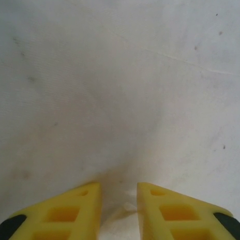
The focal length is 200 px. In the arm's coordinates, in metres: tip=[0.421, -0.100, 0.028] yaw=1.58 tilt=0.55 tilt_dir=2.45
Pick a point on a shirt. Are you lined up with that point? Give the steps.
Shirt: at (121, 85)
Spot straight below the gripper: (115, 189)
Error right in the image: about 0.003 m
Error up in the image: about 0.050 m
Image right, in the arm's axes = (cos(yaw), sin(yaw)) = (cos(1.58), sin(1.58)) = (-0.009, 1.000)
Image up, in the arm's axes = (-sin(yaw), cos(yaw)) = (-1.000, -0.009)
Move = error right * image right + error up * image up = 0.003 * (-0.009, 1.000) + 0.050 * (-1.000, -0.009) = (-0.050, 0.003) m
Target = tip + move = (0.421, -0.100) + (-0.050, 0.003) = (0.371, -0.097) m
Length of the move = sqrt((-0.050)^2 + 0.003^2) = 0.050 m
Lined up (within 0.02 m)? 0.050 >= 0.02, so no
